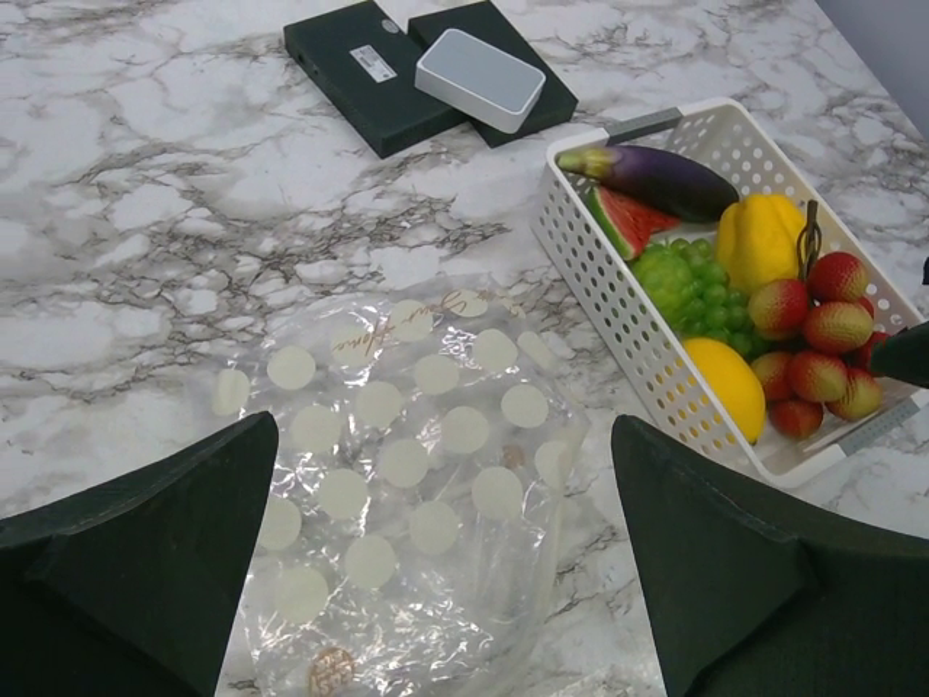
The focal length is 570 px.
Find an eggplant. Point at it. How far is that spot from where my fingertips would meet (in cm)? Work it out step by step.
Where the fingertips would meet: pixel (443, 427), depth ≈ 14.9 cm
Eggplant: pixel (662, 180), depth ≈ 45.9 cm
Forward = object depth - fingertip depth = 45.9 - 14.9 = 31.0 cm
Right of the fingertips ≈ 16.3 cm
Down from the fingertips ≈ -16.0 cm
Distance = sqrt(forward^2 + right^2 + down^2) = sqrt(31.0^2 + 16.3^2 + (-16.0)^2) = 38.5 cm
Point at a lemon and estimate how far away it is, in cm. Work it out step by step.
Location: (723, 369)
Opposite edges: (703, 339), (763, 425)
Apparent size = sqrt((763 - 703)^2 + (425 - 339)^2) = 105 px
True size ≈ 7.3 cm
Distance from the camera = focal length * true size / apparent size = 570 * 7.3 / 105 = 39.6 cm
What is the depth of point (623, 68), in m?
0.622
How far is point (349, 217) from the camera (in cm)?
47.4
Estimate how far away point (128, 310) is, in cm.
40.6
